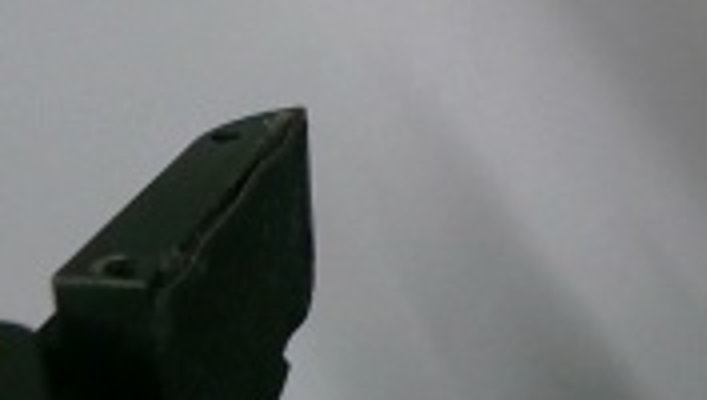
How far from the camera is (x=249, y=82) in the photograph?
0.17m

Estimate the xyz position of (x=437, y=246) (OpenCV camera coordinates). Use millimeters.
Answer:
(15, 8, 153)

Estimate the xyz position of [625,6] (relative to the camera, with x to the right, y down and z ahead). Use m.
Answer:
(0.052, -0.037, 0.159)

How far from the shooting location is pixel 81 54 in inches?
7.35

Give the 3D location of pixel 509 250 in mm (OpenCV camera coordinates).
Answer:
(27, 9, 149)

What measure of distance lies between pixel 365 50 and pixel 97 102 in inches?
2.10

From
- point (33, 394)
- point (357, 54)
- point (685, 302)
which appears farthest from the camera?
point (357, 54)

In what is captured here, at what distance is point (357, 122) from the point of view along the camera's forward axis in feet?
0.54

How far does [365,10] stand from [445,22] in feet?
0.06

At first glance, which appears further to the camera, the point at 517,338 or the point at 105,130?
the point at 105,130

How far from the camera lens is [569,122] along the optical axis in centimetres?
15.4

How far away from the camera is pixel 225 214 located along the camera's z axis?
0.08 metres

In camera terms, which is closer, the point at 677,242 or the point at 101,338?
the point at 101,338

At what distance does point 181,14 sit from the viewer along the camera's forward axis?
0.604 ft

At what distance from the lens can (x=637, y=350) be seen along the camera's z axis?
0.14 m

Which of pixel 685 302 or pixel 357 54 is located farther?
pixel 357 54

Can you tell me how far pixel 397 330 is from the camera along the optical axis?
0.15m

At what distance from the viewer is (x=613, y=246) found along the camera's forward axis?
0.14 metres

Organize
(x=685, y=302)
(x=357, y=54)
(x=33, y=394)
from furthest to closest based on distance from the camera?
1. (x=357, y=54)
2. (x=685, y=302)
3. (x=33, y=394)

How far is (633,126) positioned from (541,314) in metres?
0.04

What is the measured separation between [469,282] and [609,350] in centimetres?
2.6

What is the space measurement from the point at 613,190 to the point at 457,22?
46mm
